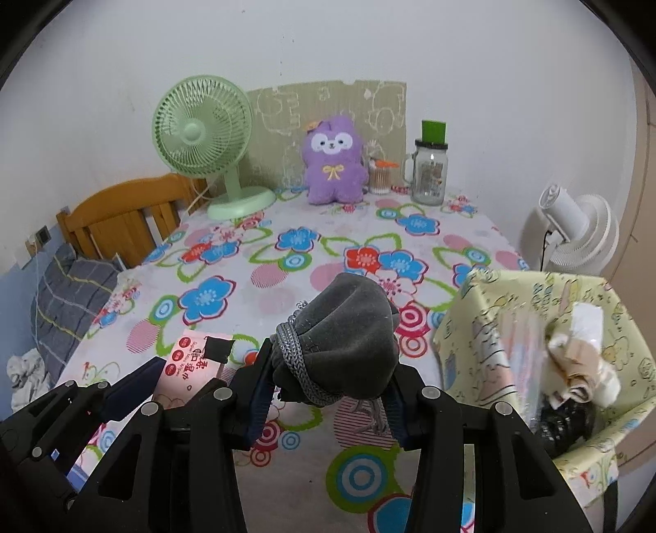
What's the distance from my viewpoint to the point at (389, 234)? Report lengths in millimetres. 418 mm
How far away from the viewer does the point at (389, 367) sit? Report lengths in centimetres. 8.1 cm
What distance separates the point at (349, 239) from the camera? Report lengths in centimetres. 41.0 cm
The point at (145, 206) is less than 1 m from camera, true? Yes
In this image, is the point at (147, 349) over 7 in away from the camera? Yes
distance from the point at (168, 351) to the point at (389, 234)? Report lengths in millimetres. 377 mm
